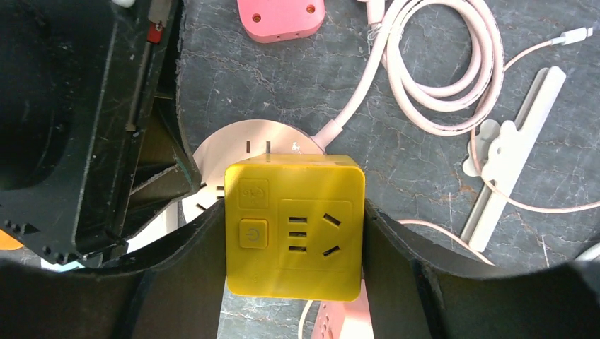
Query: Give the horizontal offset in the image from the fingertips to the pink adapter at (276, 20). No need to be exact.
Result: 13 mm left, roughly.
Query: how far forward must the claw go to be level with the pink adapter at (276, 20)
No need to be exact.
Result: Looks like 120 mm.
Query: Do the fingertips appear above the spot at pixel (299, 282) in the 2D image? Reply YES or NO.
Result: YES.
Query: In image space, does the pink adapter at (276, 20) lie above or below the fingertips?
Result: The pink adapter at (276, 20) appears above the fingertips in the picture.
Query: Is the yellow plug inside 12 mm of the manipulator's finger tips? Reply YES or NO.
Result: NO
